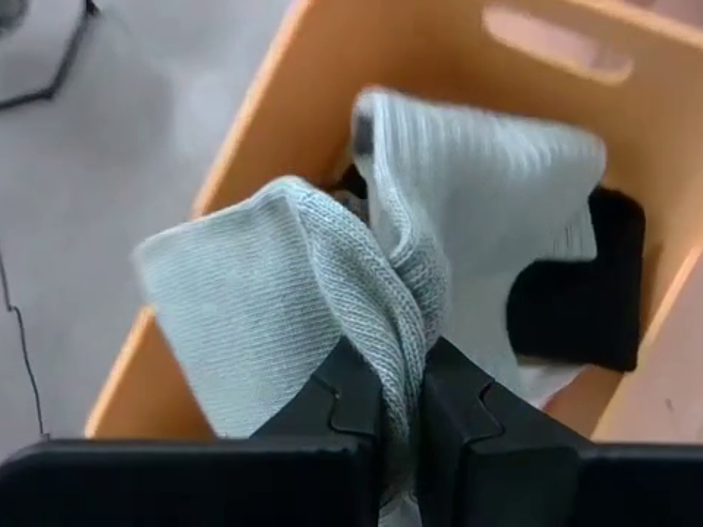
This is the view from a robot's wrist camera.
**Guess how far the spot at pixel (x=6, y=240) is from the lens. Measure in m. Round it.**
1.21

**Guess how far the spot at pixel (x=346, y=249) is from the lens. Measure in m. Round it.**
0.09

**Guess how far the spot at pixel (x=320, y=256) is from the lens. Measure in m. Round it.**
0.09

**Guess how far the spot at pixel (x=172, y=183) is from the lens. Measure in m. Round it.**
1.15

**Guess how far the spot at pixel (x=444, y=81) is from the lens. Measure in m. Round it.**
0.18

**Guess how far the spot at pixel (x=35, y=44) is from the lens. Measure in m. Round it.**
1.24

